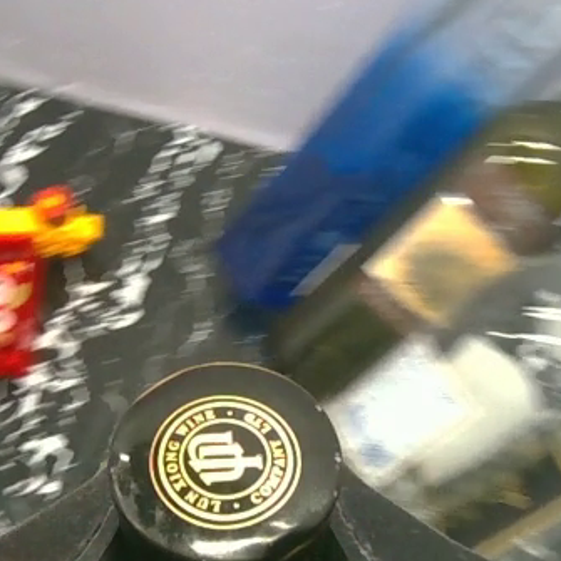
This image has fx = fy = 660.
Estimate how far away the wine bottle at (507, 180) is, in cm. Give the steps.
True size ≈ 6.1 cm
Endpoints: (473, 143), (552, 228)
Apparent size = √((552 − 473)² + (228 − 143)²) = 116 px
Distance = focal length × true size ÷ apparent size = 660 × 6.1 ÷ 116 = 34.7 cm
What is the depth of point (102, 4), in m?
0.532
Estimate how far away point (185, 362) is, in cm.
46.7
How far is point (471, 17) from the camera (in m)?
0.364
